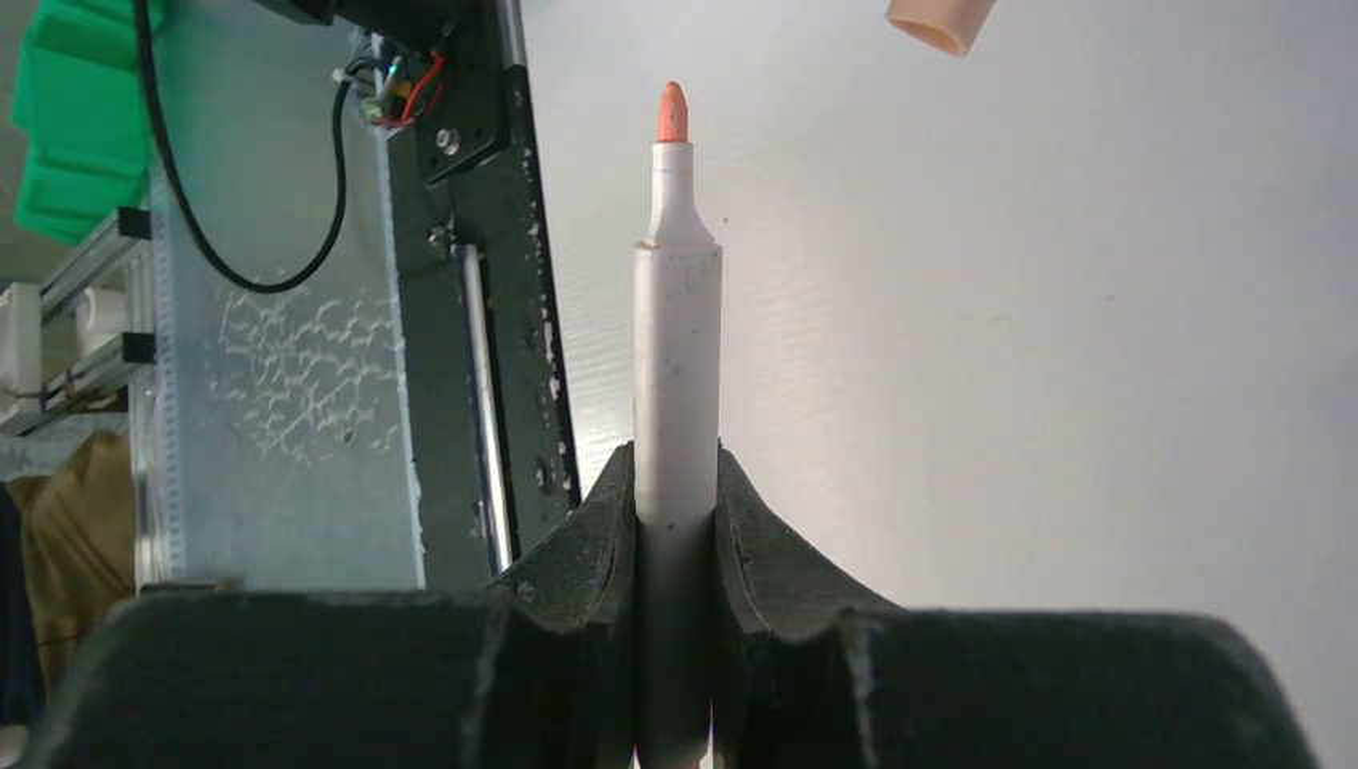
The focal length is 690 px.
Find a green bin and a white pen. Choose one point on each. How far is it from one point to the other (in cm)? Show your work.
Green bin: pixel (64, 96), depth ~ 61.5 cm
White pen: pixel (676, 354), depth ~ 9.6 cm
Offset across the image ~ 61.1 cm
Depth offset = 61.5 - 9.6 = 51.9 cm
Distance = sqrt(offset across the image**2 + depth offset**2) = sqrt(61.1**2 + 51.9**2) = 80.2 cm
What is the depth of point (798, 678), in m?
0.046
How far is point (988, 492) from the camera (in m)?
0.229
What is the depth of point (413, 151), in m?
0.412
